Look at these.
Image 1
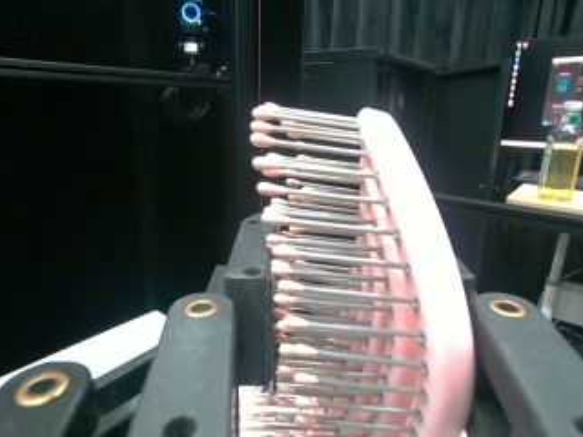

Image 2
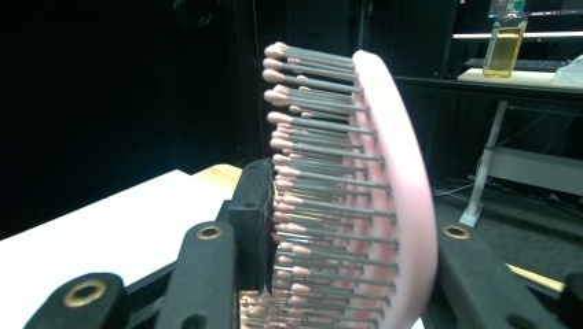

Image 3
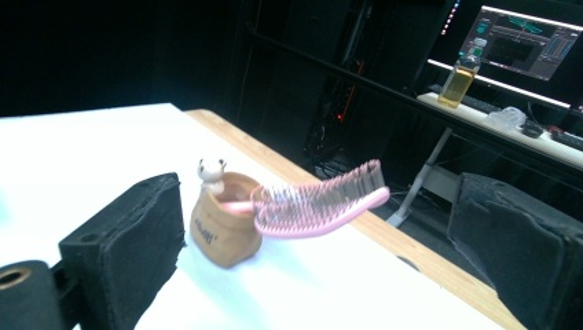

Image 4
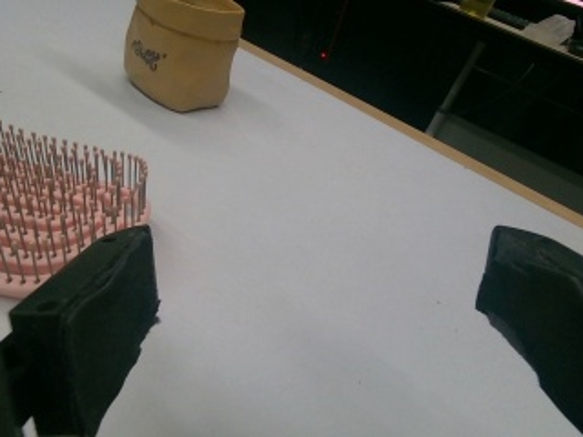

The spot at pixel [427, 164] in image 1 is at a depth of 1.80 metres.
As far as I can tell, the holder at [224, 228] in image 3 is 0.29 metres from the camera.
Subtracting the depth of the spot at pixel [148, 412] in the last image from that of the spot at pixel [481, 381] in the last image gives 0.06 metres.
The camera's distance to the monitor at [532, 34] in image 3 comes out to 1.22 metres.
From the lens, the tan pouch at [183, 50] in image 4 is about 0.27 metres away.
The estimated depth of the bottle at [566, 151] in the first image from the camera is 0.97 metres.
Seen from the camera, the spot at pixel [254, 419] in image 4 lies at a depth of 0.14 metres.
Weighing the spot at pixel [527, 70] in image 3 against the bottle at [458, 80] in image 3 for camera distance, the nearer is the bottle at [458, 80] in image 3.
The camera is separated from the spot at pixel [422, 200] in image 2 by 0.06 metres.
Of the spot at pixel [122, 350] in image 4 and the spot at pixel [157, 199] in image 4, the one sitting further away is the spot at pixel [157, 199] in image 4.
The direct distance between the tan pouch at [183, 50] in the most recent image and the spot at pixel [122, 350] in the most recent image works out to 0.25 metres.
